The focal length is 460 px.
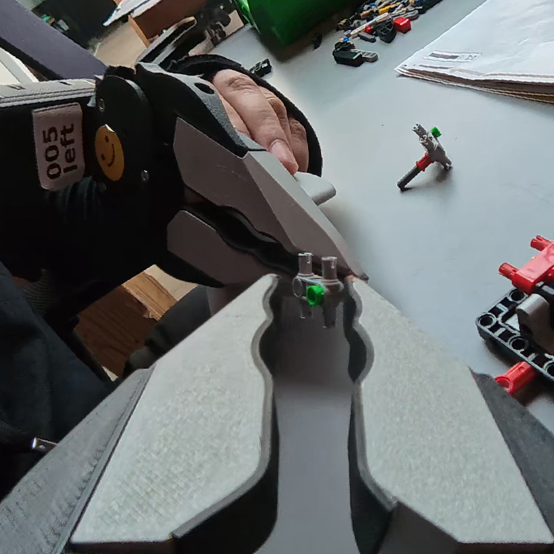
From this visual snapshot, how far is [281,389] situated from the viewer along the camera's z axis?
0.22 meters

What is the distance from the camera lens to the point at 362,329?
106 millimetres

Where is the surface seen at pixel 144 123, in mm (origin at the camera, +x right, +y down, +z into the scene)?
(-56, -64, 215)

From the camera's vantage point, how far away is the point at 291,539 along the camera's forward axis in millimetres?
163

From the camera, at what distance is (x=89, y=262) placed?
431mm

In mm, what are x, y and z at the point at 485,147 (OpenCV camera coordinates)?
(120, -71, 263)

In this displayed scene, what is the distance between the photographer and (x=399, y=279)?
228 millimetres

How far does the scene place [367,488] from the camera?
0.220 ft

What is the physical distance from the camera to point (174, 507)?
0.217 feet

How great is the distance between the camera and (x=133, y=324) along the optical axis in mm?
1090

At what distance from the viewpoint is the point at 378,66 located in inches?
16.11
